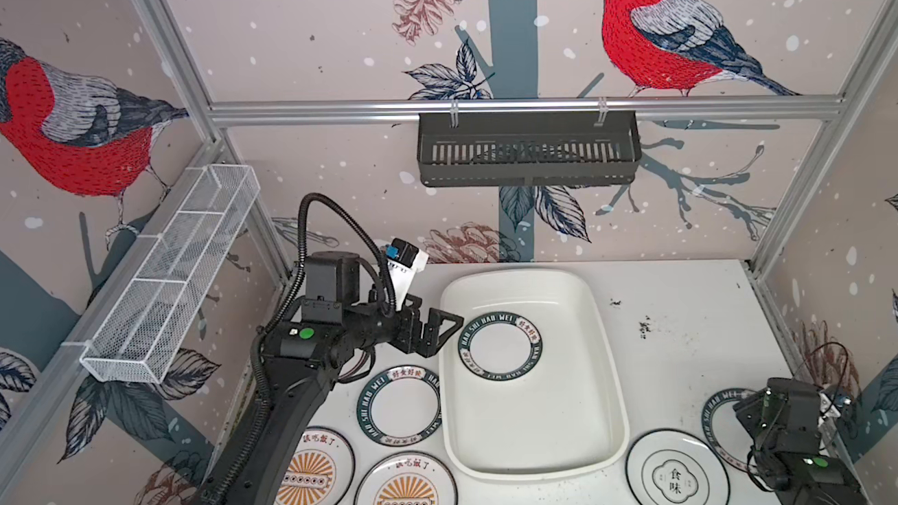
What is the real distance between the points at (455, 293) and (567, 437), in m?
0.38
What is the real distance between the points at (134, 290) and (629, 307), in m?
0.94
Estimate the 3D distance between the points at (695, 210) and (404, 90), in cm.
69.4
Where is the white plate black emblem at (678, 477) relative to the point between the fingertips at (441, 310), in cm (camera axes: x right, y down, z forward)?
40.9, 29.6, 11.2
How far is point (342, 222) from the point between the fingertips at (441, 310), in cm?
20.2
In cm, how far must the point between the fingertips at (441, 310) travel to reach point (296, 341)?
26.6
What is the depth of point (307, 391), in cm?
51.5
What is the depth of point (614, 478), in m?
0.89
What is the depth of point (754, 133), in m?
1.01
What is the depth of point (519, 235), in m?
1.22
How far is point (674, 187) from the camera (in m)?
1.12
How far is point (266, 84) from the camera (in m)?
0.93
